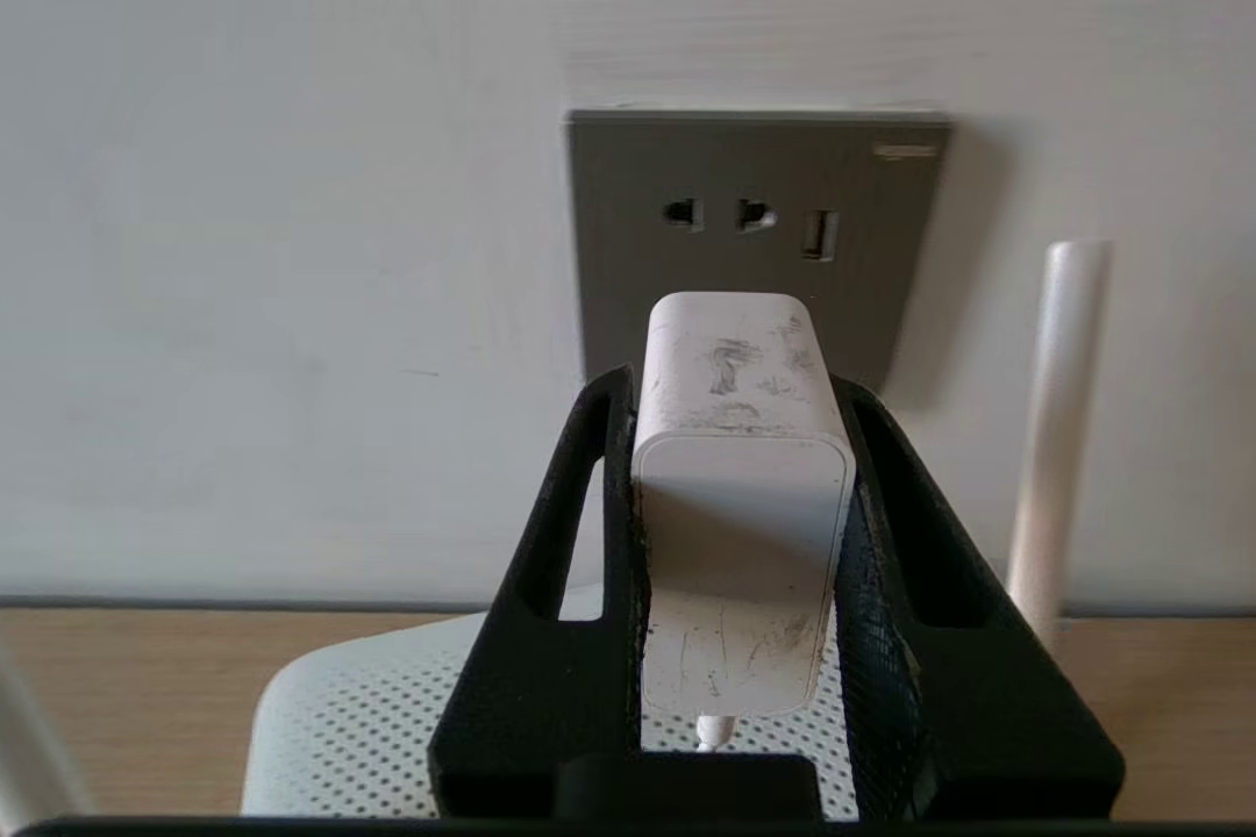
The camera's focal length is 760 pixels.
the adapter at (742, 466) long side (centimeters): 6.7
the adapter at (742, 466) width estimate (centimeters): 2.7
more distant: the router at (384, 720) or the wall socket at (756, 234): router
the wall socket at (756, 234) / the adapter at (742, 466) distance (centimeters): 10.7
